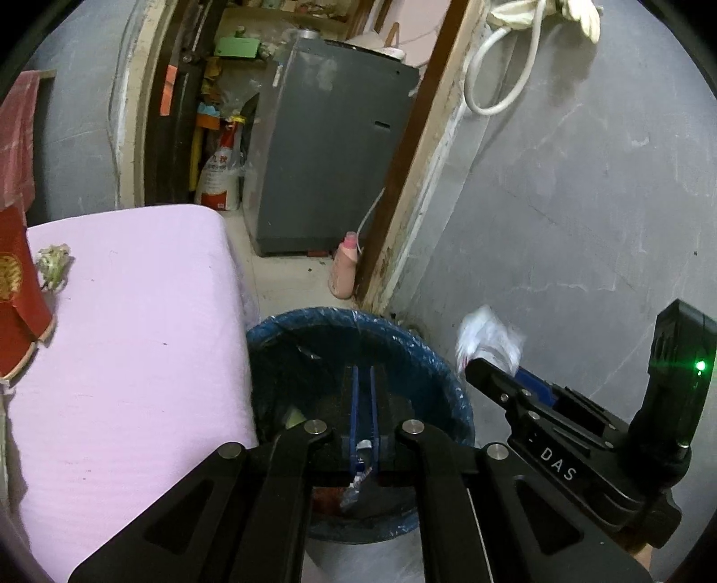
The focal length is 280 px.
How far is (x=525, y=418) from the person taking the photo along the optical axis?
4.04 inches

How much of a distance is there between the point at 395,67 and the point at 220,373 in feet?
3.51

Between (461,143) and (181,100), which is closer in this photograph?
(461,143)

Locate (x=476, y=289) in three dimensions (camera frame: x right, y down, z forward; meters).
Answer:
(0.305, -0.035, 0.678)

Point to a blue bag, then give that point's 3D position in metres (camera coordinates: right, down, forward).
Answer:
(287, 330), at (-0.085, 0.032, 0.313)

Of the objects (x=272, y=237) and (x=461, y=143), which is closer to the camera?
(x=461, y=143)

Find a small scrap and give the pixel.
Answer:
[359,482]

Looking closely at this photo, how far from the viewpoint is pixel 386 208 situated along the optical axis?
2.544ft

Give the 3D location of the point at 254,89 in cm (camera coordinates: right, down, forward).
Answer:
(-60.0, -121.6, 113.1)

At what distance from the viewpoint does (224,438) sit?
0.299 feet

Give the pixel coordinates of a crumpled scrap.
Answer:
(54, 265)

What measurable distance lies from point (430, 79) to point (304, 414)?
82.7 cm

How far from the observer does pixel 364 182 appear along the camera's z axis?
38.93 inches

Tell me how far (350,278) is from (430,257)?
0.28 m

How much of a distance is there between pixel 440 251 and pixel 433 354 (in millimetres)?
530

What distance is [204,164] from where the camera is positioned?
1144mm

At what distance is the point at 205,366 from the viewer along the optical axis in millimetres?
114

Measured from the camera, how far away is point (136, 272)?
14.4 centimetres

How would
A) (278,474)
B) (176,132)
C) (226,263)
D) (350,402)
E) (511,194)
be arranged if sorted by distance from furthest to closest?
(176,132) → (511,194) → (226,263) → (350,402) → (278,474)

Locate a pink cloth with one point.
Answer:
[135, 337]

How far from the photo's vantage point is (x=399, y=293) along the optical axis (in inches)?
35.27
